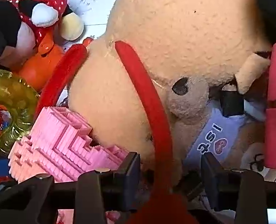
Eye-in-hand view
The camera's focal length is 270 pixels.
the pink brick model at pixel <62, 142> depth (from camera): 17.5 centimetres
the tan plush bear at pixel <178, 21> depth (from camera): 17.1 centimetres
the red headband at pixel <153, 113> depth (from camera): 16.6 centimetres
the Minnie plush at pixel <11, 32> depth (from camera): 30.5 centimetres
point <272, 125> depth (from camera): 13.2 centimetres
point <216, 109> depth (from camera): 20.2 centimetres
